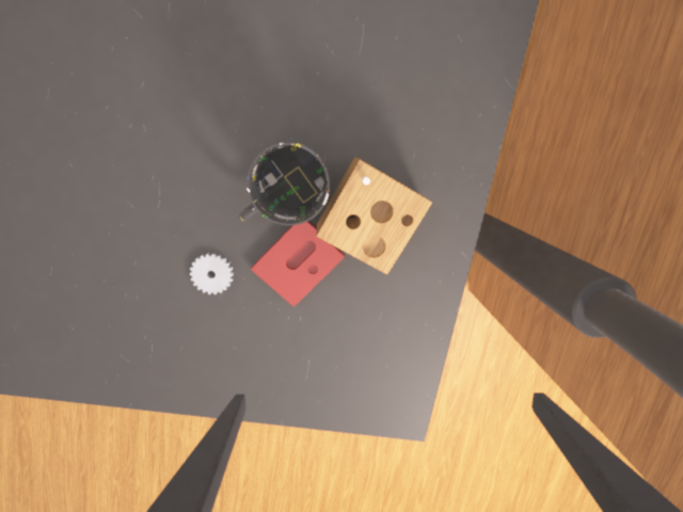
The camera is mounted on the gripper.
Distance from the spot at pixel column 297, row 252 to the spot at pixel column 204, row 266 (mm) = 121 millimetres
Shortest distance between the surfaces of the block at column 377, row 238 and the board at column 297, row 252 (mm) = 4 millimetres
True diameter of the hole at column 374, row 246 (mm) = 27 millimetres
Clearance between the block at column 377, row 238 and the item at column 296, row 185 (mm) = 11 millimetres
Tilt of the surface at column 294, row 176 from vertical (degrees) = 90 deg
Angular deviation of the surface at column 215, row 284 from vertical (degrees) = 89 deg
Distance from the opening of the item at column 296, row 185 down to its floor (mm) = 83 millimetres
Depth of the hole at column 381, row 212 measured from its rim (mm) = 17 millimetres
